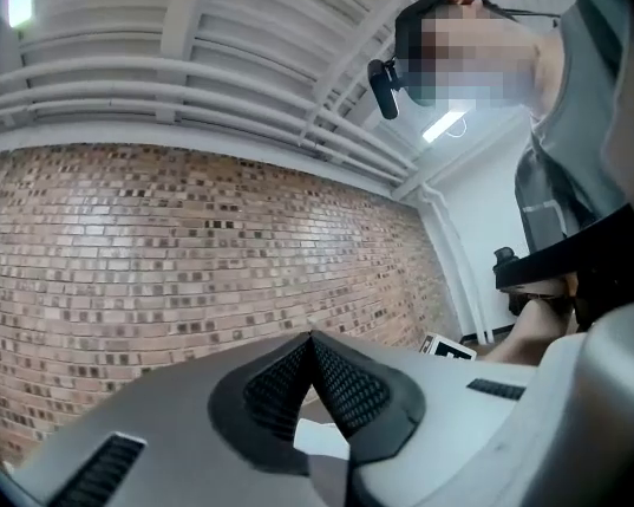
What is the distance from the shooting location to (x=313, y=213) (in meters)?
1.412

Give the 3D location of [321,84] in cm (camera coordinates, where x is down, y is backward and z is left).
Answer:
(-137.1, -109.3, -4.4)

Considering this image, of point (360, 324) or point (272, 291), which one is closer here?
point (272, 291)

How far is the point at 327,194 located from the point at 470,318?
279.7 centimetres

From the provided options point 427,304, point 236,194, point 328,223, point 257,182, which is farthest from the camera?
point 427,304

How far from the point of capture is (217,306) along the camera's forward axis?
0.804 meters

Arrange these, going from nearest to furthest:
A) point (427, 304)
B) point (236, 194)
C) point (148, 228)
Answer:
point (148, 228) → point (236, 194) → point (427, 304)

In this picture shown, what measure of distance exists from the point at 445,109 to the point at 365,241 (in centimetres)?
210.8

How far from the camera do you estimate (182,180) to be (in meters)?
0.899

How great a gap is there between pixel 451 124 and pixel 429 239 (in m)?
1.936

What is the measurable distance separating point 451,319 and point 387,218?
1.795m

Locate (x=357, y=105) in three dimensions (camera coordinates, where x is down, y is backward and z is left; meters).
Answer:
(-1.514, -1.467, -0.423)

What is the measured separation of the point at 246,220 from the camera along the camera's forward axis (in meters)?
1.062

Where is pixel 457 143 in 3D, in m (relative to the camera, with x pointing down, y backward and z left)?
(-1.424, -1.754, -1.888)

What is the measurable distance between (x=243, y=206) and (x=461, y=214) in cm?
296.4

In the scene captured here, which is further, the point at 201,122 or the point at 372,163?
the point at 372,163

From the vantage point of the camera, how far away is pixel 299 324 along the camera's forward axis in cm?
100.7

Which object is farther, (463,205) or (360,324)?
(463,205)

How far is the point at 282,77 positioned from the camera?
1.109 m

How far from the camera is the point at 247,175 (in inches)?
46.83

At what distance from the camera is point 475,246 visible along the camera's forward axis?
2138 millimetres

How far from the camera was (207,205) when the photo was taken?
3.103 feet

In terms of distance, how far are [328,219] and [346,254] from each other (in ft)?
1.102
